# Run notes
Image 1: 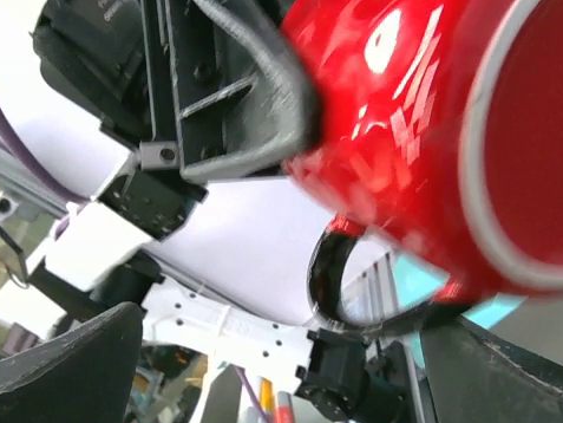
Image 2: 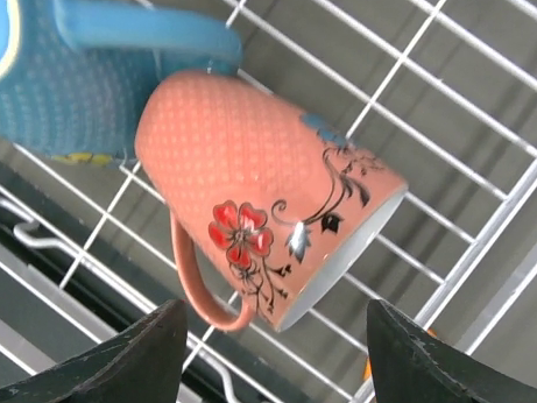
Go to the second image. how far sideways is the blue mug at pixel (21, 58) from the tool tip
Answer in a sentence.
The left/right displacement of the blue mug at pixel (21, 58) relative to the tool tip is 3.1 in to the left.
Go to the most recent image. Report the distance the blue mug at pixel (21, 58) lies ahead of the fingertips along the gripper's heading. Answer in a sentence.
For the fingertips to be even with the blue mug at pixel (21, 58), the arm must advance 2.2 in.
